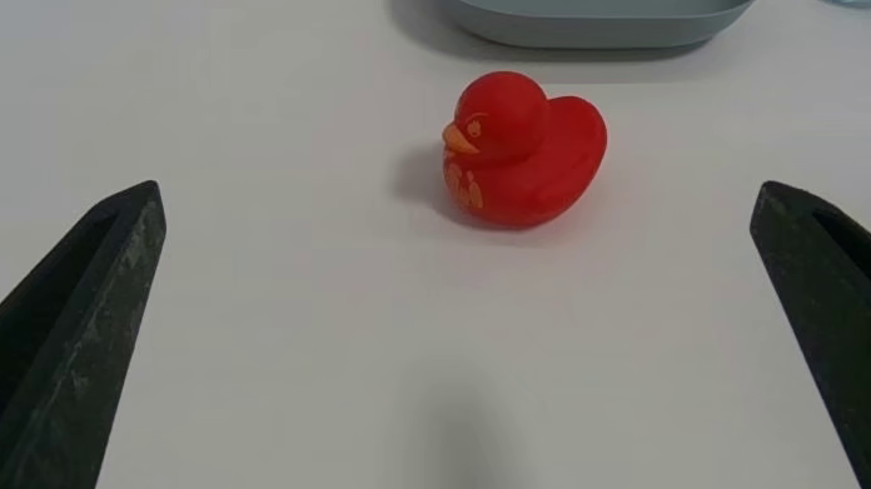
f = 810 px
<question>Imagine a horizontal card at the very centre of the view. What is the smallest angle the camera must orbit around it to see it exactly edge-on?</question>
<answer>47°</answer>
